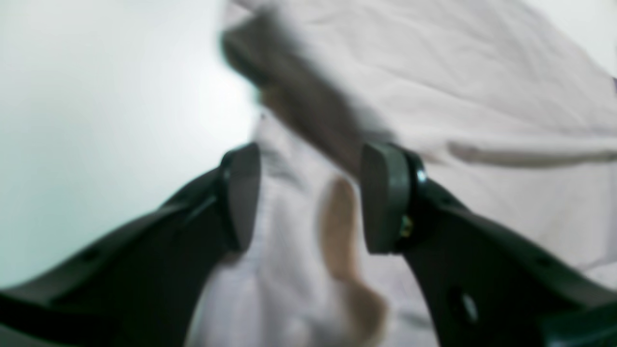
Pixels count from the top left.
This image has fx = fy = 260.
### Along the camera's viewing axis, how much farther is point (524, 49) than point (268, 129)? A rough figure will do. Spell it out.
eighty millimetres

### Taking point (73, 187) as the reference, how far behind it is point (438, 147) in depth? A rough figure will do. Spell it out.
sixty-three millimetres

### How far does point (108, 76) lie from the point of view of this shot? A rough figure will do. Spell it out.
one hundred eight millimetres

